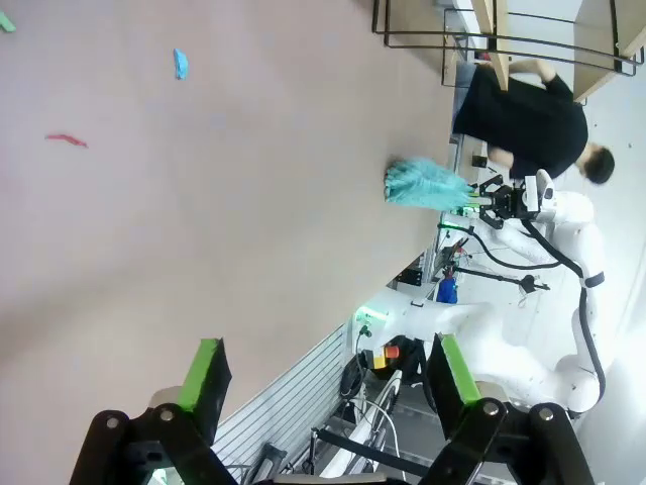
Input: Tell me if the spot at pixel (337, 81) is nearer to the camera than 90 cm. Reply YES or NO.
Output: YES
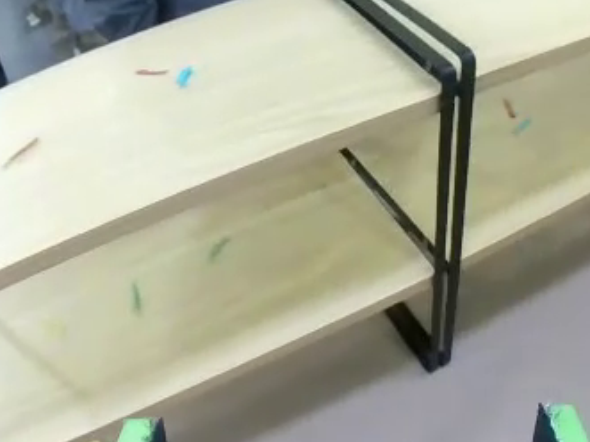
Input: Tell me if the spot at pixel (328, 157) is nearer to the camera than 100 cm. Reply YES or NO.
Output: YES
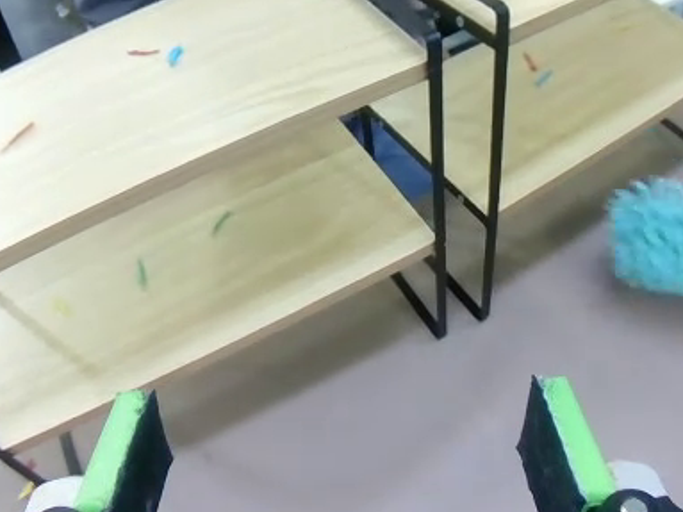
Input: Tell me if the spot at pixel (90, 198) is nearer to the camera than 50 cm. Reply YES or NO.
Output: YES
